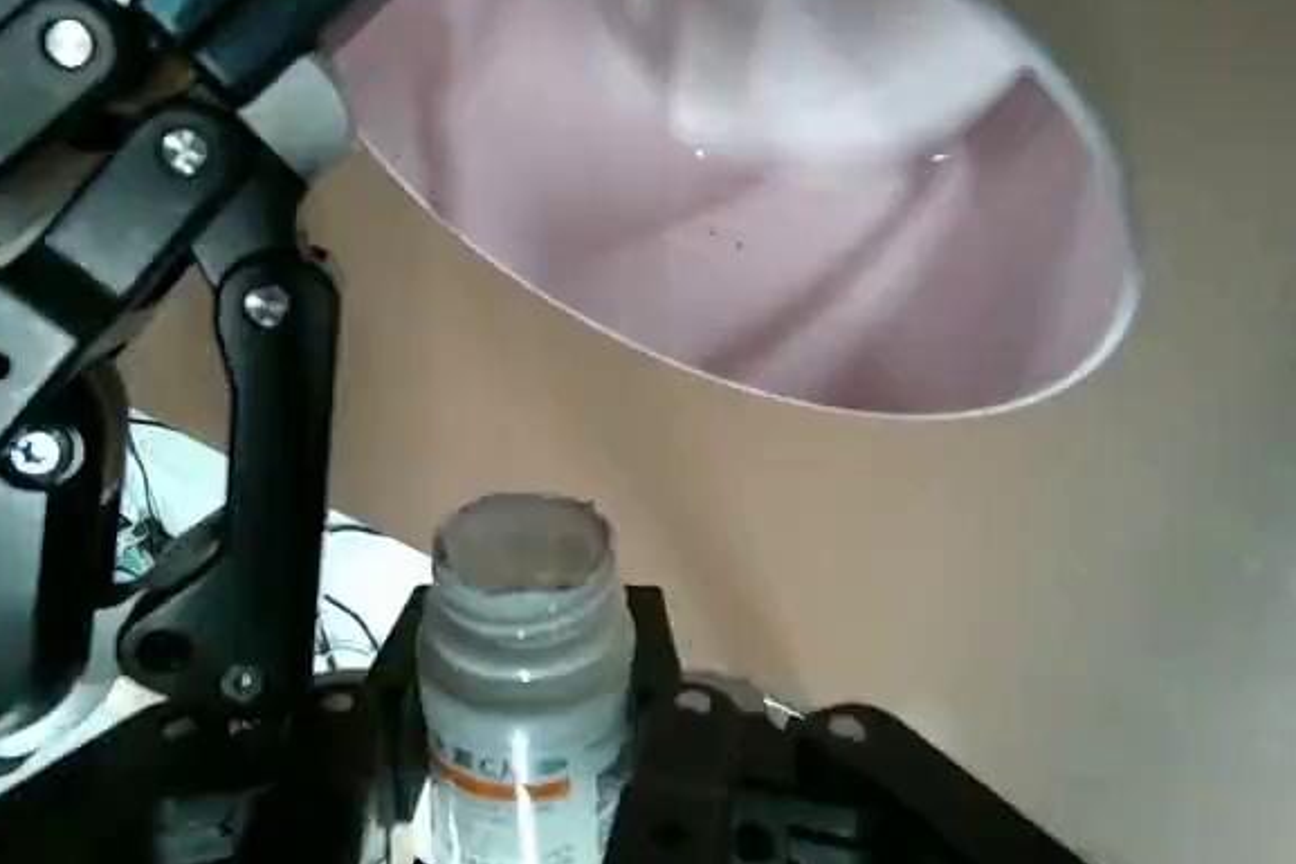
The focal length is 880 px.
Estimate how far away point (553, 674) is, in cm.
11.3
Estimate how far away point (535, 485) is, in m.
0.59
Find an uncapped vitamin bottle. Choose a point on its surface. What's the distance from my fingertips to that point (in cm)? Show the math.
Where the fingertips would meet: at (541, 629), depth ~ 15.6 cm
Uncapped vitamin bottle: at (526, 750), depth ~ 11.3 cm
Forward = object depth - fingertip depth = 11.3 - 15.6 = -4.3 cm
Right of the fingertips ~ 0.0 cm
Down from the fingertips ~ 0.2 cm
Straight-line distance = sqrt(forward**2 + right**2 + down**2) = sqrt((-4.3)**2 + 0.0**2 + 0.2**2) = 4.3 cm
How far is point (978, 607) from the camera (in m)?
0.44
